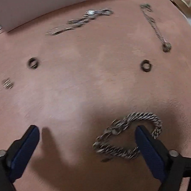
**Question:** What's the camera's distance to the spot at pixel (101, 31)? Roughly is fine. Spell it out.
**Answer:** fifteen centimetres

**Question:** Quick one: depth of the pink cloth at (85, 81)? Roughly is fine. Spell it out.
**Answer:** fourteen centimetres

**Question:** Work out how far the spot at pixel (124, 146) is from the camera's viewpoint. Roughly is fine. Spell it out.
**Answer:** twelve centimetres

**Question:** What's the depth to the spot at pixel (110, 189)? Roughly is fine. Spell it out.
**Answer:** eleven centimetres

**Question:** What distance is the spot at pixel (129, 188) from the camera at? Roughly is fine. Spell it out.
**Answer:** eleven centimetres

